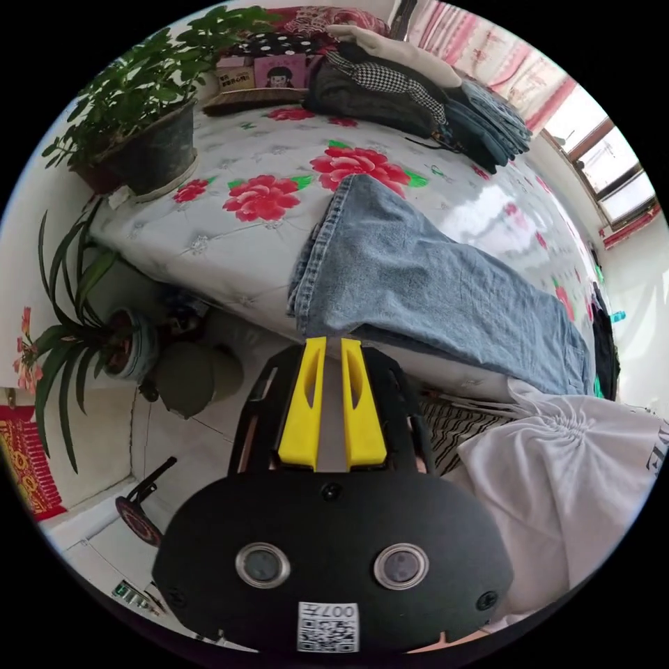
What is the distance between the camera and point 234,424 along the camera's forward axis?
1.013 metres

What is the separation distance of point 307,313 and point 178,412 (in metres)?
0.805

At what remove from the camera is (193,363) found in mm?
659

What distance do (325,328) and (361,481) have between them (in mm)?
197

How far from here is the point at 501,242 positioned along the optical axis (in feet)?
1.226

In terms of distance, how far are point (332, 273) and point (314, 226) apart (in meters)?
0.113

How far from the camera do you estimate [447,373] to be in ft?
1.020

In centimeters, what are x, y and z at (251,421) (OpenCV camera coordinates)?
(-3.5, 3.3, 7.1)

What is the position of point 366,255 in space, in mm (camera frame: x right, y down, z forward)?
(38, -111, 243)

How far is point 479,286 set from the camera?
0.976ft

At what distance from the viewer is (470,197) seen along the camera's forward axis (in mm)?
384

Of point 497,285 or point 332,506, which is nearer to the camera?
point 332,506

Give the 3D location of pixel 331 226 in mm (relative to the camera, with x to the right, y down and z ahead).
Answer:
(-9, -165, 258)

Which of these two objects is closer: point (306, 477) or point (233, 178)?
point (306, 477)

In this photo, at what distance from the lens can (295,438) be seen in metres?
0.066

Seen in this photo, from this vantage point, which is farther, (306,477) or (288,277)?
(288,277)

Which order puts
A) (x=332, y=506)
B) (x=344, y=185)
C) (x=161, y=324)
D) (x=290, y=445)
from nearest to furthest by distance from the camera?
(x=332, y=506) → (x=290, y=445) → (x=344, y=185) → (x=161, y=324)

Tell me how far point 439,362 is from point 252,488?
1.044 feet

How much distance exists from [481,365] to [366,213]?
0.311 meters

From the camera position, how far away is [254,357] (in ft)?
3.626

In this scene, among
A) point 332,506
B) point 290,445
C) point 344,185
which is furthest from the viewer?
point 344,185

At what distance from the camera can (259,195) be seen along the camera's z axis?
0.287m

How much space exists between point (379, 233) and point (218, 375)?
792mm
